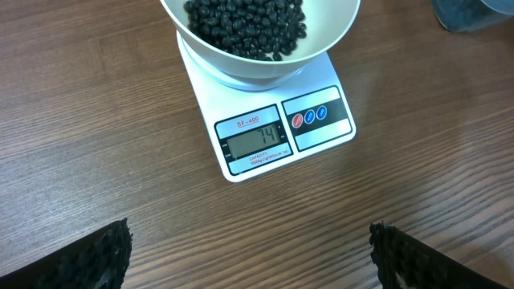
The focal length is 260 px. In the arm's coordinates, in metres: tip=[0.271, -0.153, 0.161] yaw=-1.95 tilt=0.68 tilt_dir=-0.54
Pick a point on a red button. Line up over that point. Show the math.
Red button: pixel (299, 120)
Spot straight below the gripper: (233, 215)
Error right in the image: about 0.064 m
Error up in the image: about 0.096 m
Image right, in the arm's axes = (cos(yaw), sin(yaw)) = (cos(-1.95), sin(-1.95)) = (-0.370, -0.929)
Image up, in the arm's axes = (-sin(yaw), cos(yaw)) = (0.929, -0.370)
Move = error right * image right + error up * image up = 0.064 * (-0.370, -0.929) + 0.096 * (0.929, -0.370) = (0.066, -0.095) m
Target = tip + move = (0.271, -0.153) + (0.066, -0.095) = (0.337, -0.248) m
Length of the move = sqrt(0.066^2 + (-0.095)^2) = 0.116 m
Lined up to begin with (within 0.02 m)? 0.116 >= 0.02, so no
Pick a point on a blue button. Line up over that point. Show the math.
Blue button: pixel (320, 114)
Spot straight below the gripper: (233, 215)
Error right in the image: about 0.088 m
Error up in the image: about 0.104 m
Image right, in the arm's axes = (cos(yaw), sin(yaw)) = (cos(-1.95), sin(-1.95)) = (-0.370, -0.929)
Image up, in the arm's axes = (-sin(yaw), cos(yaw)) = (0.929, -0.370)
Move = error right * image right + error up * image up = 0.088 * (-0.370, -0.929) + 0.104 * (0.929, -0.370) = (0.064, -0.120) m
Target = tip + move = (0.271, -0.153) + (0.064, -0.120) = (0.335, -0.273) m
Length of the move = sqrt(0.064^2 + (-0.120)^2) = 0.136 m
Lined up to begin with (within 0.02 m)? 0.136 >= 0.02, so no
